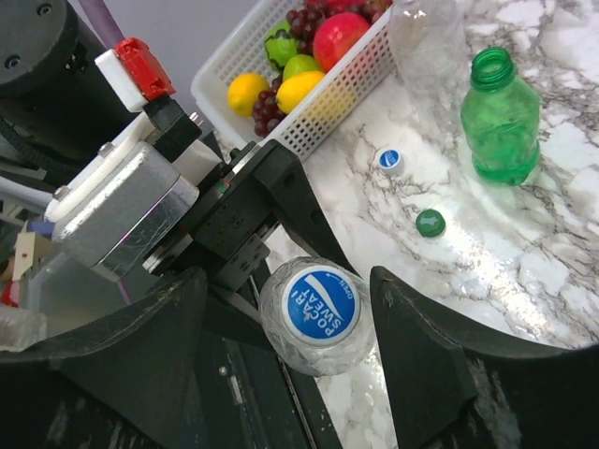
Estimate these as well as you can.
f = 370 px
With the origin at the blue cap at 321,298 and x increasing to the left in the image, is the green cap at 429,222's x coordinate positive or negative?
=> negative
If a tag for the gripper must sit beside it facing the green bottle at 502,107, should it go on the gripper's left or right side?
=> right
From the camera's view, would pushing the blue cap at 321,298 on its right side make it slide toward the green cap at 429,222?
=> no
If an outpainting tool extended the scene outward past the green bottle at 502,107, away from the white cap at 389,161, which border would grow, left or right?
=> right
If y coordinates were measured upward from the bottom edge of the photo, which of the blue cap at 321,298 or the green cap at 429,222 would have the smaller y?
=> the blue cap
